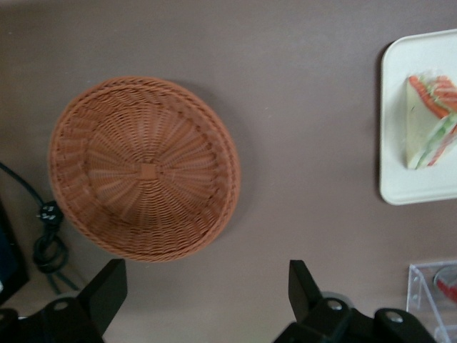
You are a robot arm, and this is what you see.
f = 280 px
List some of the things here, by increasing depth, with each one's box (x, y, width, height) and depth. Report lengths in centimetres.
- white rectangular plate: [380, 29, 77, 176]; 41.6 cm
- brown wicker basket: [49, 77, 191, 185]; 46.2 cm
- black power cable: [0, 162, 79, 132]; 52.2 cm
- clear plastic box: [406, 261, 51, 82]; 54.6 cm

